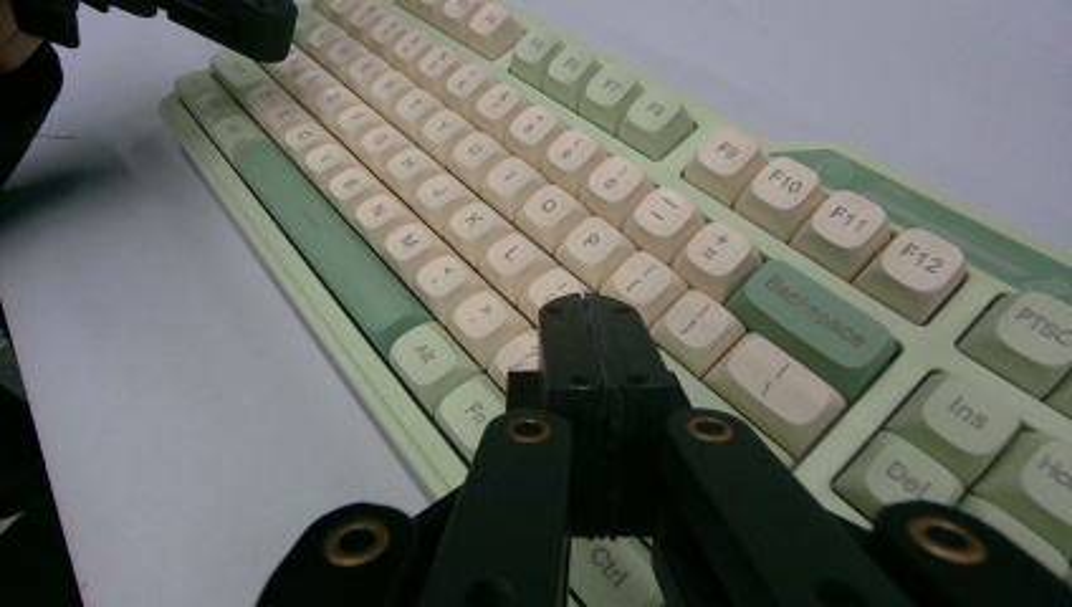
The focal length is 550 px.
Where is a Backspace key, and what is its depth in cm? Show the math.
Pixel: (812, 330)
Endpoints: (792, 354), (835, 295)
Size in pixels = sqrt((835 - 792)^2 + (354 - 295)^2) = 73 px
Real size ≈ 1.8 cm
Distance from the camera = focal length * real size / size in pixels = 550 * 1.8 / 73 = 13.6 cm
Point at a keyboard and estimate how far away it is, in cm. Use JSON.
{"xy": [380, 163], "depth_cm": 19.3}
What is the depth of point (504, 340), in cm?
14.7
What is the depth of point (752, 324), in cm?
13.7
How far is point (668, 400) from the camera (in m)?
0.07
